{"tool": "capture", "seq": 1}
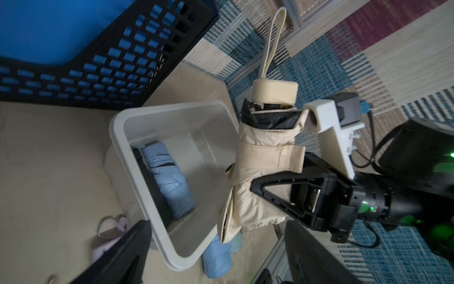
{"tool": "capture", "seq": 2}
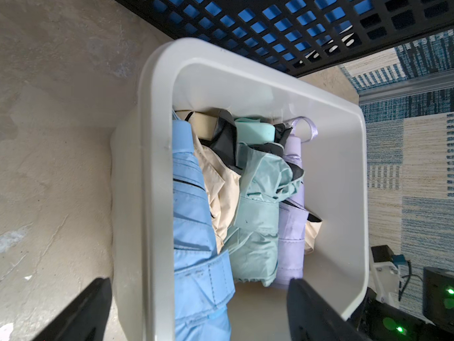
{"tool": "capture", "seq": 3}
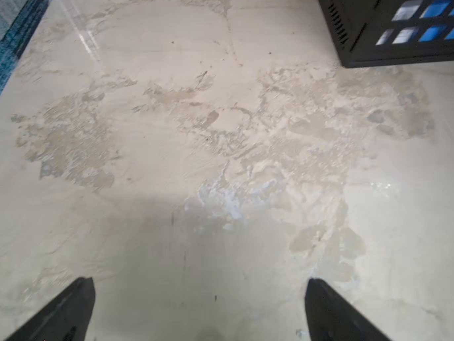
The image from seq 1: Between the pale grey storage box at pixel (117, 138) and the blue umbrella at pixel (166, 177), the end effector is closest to the pale grey storage box.
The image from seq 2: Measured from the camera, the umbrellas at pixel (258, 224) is 22 cm away.
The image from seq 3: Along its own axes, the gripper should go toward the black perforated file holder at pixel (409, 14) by 16 cm to the right and 11 cm up.
